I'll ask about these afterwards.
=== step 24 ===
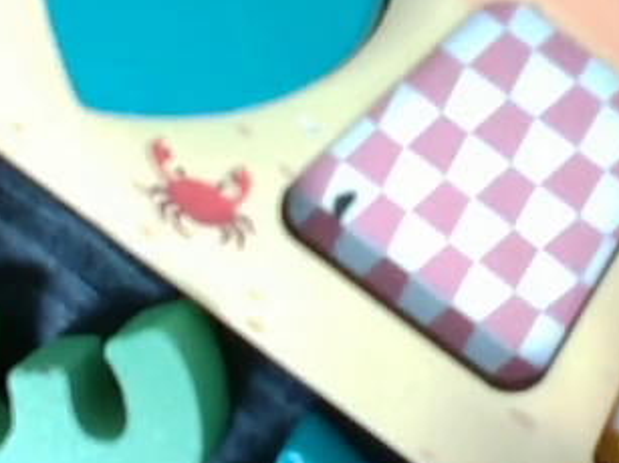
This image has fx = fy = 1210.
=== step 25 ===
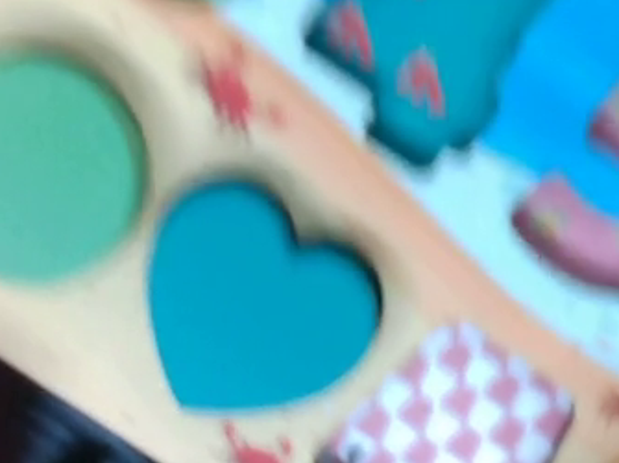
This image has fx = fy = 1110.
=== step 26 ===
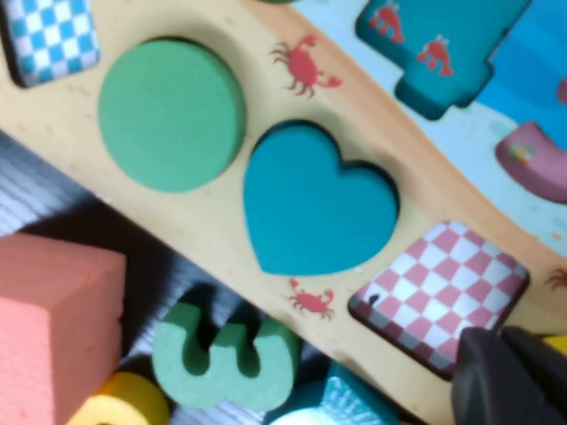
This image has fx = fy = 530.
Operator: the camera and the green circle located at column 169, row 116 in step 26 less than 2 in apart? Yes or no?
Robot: No.
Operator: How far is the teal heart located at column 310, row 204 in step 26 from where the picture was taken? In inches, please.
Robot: 3.7 in.
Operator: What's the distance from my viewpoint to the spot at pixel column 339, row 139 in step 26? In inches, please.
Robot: 3.7 in.
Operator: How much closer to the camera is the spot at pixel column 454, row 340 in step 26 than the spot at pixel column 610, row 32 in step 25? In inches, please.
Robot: 1.7 in.
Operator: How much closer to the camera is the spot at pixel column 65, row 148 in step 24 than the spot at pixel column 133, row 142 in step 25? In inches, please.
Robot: 2.5 in.
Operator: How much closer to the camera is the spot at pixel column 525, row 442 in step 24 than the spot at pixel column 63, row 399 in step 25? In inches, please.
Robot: 3.3 in.
